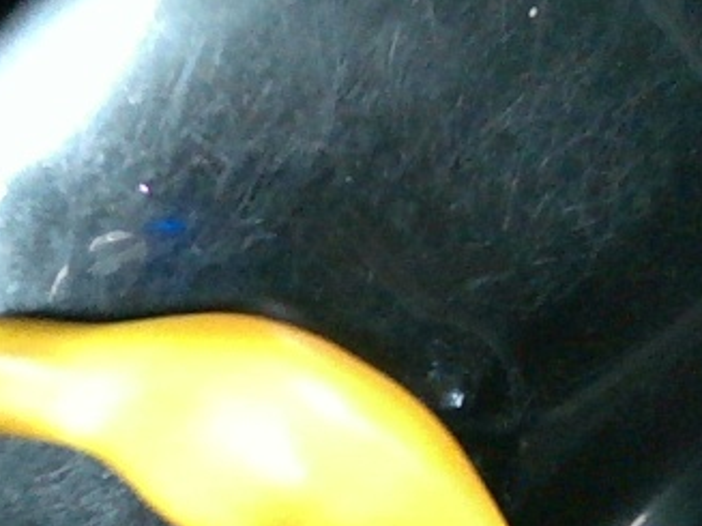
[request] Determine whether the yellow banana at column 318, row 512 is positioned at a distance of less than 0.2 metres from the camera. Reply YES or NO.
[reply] YES
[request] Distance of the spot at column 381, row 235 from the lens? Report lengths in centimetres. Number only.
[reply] 14.8
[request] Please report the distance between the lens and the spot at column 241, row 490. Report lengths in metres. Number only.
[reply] 0.123
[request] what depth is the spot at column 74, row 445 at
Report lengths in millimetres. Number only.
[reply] 128
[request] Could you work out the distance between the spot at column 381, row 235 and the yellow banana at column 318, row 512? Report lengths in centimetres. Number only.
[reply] 5.0
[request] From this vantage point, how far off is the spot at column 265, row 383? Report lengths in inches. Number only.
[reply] 4.9
